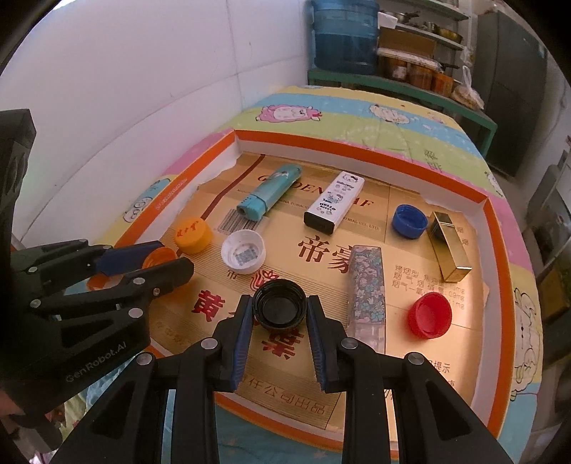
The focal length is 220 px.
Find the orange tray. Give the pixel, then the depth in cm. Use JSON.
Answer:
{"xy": [360, 148], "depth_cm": 19.3}

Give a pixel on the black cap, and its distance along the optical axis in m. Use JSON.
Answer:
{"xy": [280, 309], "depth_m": 0.124}

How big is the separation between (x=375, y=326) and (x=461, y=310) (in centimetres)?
8.5

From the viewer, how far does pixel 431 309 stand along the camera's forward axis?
0.12 metres

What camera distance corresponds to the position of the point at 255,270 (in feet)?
0.49

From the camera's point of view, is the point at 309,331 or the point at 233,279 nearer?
the point at 309,331

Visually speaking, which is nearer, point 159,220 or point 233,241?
point 233,241

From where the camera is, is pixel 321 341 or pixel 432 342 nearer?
pixel 321 341

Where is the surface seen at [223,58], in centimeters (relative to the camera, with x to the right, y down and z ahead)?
(-10.6, -33.8, 28.4)

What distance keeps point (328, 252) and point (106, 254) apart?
15.6 cm

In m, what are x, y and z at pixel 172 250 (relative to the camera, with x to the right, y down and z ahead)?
(-0.081, 0.005, 0.150)

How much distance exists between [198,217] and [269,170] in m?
0.09

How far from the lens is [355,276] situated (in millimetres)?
123

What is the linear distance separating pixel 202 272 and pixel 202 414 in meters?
0.12

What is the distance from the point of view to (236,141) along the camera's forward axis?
0.793 feet

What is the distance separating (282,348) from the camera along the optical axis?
0.398 ft

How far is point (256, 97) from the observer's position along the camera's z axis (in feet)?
1.41

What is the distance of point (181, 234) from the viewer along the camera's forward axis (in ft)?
0.53

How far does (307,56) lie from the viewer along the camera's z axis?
0.62 m
